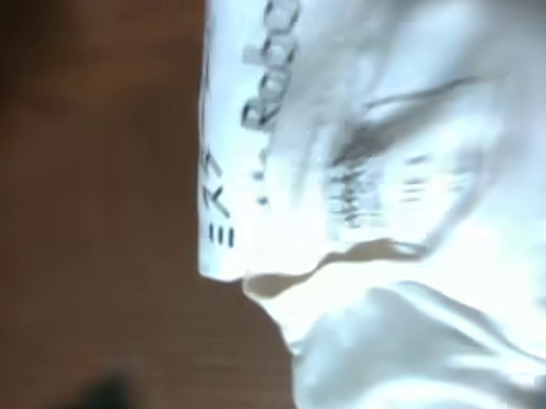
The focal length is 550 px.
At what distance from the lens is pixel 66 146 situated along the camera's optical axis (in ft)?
0.989

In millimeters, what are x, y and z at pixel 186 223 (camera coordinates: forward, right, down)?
(277, -41, 10)

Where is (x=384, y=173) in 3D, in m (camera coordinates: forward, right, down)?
(0.170, 0.035, -0.010)

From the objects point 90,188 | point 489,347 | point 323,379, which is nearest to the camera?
point 489,347

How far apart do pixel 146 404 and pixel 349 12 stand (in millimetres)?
129

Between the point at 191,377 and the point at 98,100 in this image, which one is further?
the point at 191,377

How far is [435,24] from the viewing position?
0.531 feet

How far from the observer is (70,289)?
0.335 meters

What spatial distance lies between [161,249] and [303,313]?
0.102 m

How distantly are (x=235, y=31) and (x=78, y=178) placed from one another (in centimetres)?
16.1

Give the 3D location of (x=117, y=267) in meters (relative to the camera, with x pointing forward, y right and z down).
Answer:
(0.310, -0.083, 0.035)

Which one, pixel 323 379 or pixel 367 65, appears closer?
pixel 367 65

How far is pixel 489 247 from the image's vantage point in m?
0.167

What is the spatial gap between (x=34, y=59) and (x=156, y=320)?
14.8cm

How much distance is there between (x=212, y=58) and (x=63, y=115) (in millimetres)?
140

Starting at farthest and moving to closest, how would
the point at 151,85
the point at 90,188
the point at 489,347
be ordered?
the point at 90,188 > the point at 151,85 > the point at 489,347

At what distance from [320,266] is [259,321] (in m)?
0.083

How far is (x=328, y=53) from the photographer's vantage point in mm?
170

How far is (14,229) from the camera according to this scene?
34.2cm

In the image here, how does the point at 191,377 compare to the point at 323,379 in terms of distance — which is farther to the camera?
the point at 191,377

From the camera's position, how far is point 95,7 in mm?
267

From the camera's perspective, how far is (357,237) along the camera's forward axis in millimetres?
185

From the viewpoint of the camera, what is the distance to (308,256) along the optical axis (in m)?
0.200
